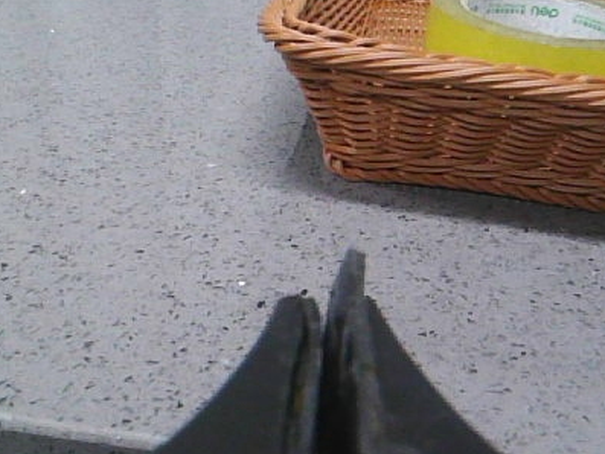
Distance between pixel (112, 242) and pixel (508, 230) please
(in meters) 0.151
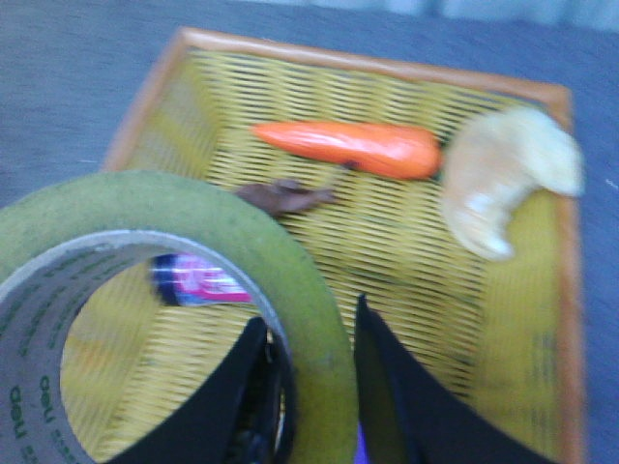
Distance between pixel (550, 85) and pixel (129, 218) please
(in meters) 0.307
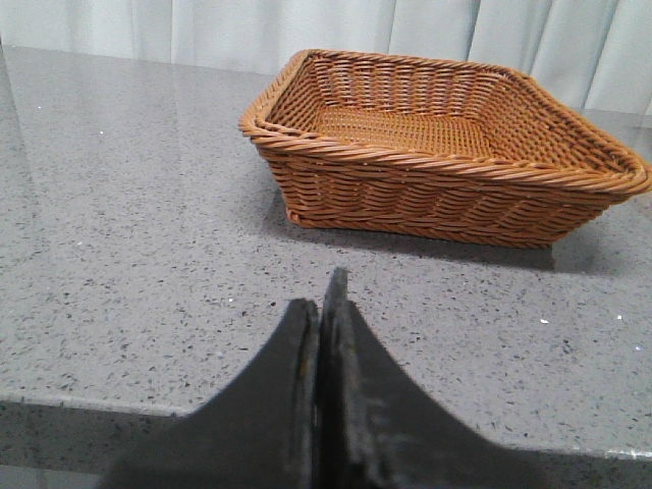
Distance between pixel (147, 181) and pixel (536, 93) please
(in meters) 0.347
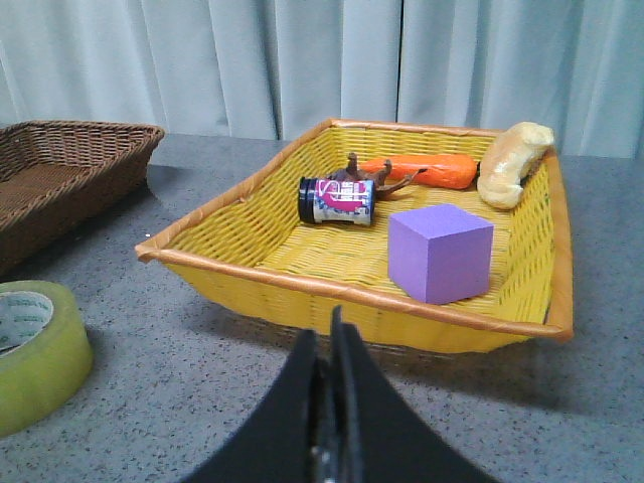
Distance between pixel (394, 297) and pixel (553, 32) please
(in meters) 0.537
